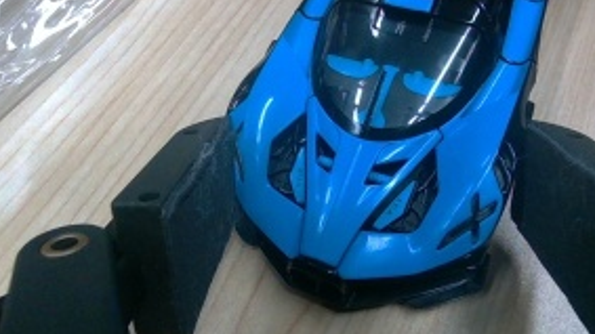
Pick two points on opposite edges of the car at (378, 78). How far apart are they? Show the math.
Real size ≈ 6.5 cm
Opposite edges: (267, 52), (529, 114)
Size in pixels = sqrt((529 - 267)^2 + (114 - 52)^2) = 269 px
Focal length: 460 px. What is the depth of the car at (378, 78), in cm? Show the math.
Distance from the camera = focal length * real size / size in pixels = 460 * 6.5 / 269 = 11.1 cm
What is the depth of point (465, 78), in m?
0.107
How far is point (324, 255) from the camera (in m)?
0.096
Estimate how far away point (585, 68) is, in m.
0.134
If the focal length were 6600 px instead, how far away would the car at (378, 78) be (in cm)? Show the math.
Distance from the camera = focal length * real size / size in pixels = 6600 * 6.5 / 269 = 159.5 cm
